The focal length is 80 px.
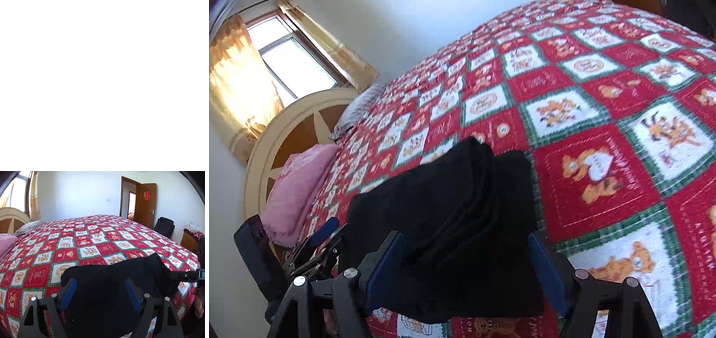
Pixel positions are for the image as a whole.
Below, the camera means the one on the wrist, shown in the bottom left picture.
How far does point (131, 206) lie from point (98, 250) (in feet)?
16.176

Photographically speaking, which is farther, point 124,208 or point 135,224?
point 124,208

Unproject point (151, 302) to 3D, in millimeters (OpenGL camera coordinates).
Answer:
(49, -41, -54)

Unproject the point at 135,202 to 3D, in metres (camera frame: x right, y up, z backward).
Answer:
(1.417, 2.191, -2.282)

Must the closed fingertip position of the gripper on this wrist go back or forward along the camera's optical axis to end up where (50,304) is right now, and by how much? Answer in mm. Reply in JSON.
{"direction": "back", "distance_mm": 81}

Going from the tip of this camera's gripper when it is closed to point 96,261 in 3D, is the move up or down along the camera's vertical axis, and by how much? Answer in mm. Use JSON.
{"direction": "up", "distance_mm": 25}

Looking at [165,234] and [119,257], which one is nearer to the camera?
[119,257]

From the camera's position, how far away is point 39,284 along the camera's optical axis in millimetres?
158

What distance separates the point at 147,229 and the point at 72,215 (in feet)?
6.674

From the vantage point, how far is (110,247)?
0.338 meters

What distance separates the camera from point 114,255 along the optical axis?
0.291m

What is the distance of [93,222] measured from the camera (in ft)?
2.604

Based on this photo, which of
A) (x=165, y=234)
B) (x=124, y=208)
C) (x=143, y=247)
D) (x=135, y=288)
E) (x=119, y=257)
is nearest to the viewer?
(x=135, y=288)

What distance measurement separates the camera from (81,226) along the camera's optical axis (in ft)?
2.131

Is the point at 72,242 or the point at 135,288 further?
the point at 72,242

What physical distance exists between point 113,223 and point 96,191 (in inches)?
71.88

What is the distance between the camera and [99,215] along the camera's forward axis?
1.366 m

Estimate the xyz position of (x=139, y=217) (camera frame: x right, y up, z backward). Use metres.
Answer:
(1.477, 1.555, -2.391)

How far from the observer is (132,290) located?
0.266 feet

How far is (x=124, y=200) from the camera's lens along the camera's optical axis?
132.10 inches

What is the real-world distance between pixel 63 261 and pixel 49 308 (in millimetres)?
217

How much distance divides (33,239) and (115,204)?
249.9 centimetres

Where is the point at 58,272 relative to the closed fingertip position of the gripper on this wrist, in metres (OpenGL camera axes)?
(-0.122, -0.004, -0.073)

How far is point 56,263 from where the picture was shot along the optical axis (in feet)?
0.760

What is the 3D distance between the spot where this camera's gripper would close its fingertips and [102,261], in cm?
13.5

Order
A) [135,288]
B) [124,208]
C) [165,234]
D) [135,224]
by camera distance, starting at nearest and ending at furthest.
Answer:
[135,288]
[135,224]
[165,234]
[124,208]

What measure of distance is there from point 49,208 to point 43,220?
1.282ft
